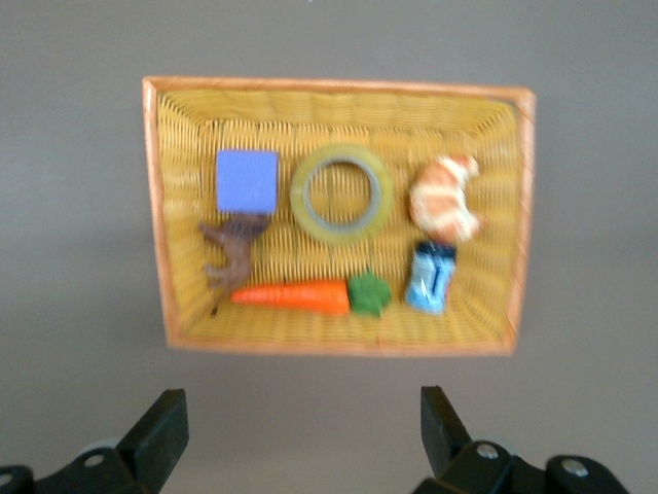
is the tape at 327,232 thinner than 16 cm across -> Yep.
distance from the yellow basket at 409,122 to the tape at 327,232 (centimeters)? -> 15.4
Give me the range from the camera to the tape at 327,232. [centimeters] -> 46.7
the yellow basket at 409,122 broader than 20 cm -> Yep.
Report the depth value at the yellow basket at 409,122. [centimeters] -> 44.5
